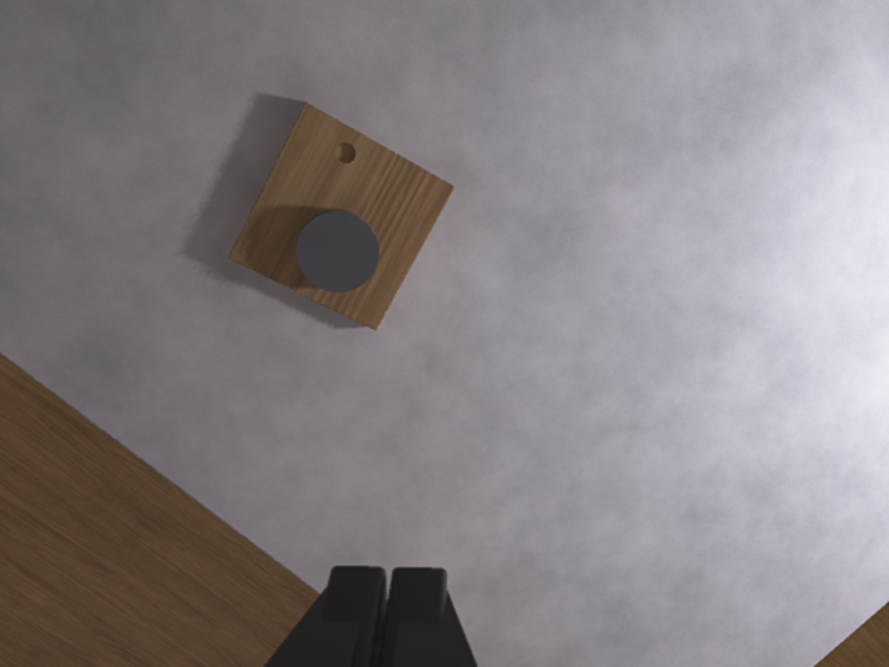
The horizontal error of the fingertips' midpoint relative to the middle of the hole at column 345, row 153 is 4.8 cm.
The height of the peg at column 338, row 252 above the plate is 1.2 cm.
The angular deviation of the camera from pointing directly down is 18°.
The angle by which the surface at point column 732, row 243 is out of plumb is 90°.
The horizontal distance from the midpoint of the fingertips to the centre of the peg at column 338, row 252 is 0.8 cm.
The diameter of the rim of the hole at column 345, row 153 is 1.2 cm.
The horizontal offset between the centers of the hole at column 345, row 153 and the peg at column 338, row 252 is 5.6 cm.
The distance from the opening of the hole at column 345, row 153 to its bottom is 0.3 cm.
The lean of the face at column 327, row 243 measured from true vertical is 90°.
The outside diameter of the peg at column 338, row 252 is 4.7 cm.
